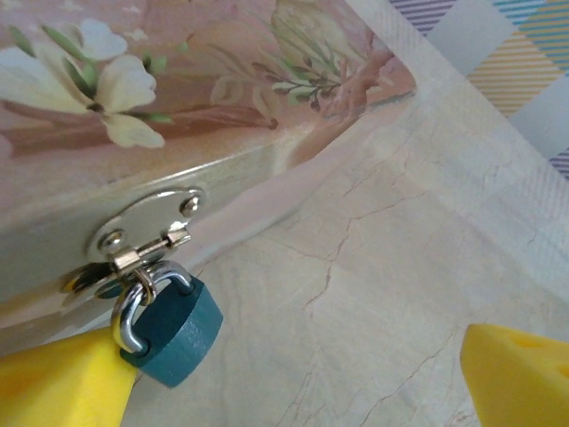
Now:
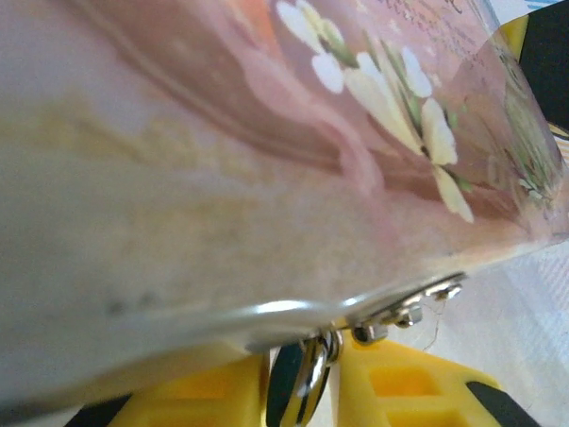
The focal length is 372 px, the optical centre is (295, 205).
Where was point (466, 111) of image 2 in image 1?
moved
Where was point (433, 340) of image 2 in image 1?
[323, 290]
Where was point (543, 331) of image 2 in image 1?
[496, 246]
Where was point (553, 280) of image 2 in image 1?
[508, 192]
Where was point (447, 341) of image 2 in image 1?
[346, 287]
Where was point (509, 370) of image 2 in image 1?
[446, 298]
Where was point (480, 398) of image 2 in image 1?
on the gripper
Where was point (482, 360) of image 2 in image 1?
[403, 295]
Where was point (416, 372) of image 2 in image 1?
moved
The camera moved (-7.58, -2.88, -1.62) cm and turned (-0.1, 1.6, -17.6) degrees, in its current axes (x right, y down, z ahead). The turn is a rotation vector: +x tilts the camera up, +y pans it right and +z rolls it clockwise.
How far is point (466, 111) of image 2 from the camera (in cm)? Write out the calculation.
Same point in image 1: it moved, so can't triangulate
Estimated depth ≈ 7.9 cm
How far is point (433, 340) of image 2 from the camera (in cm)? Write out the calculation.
Same point in image 1: (323, 290)
Lens distortion: small
With the camera's turn undone = (323, 290) rotated by (0.1, -1.6, 17.6) degrees = (286, 292)
Shift in x = 286 - 433 = -147 px
Pixels from centre = 286 - 295 = -9 px
Depth = (focal length × move right - pixels from centre × move ahead) / shift = (372 × (-7.58) - (-9) × (-1.62)) / (-147) = (-2819.76 - 14.58) / (-147) = -2834.34 / (-147) = 19.3 cm
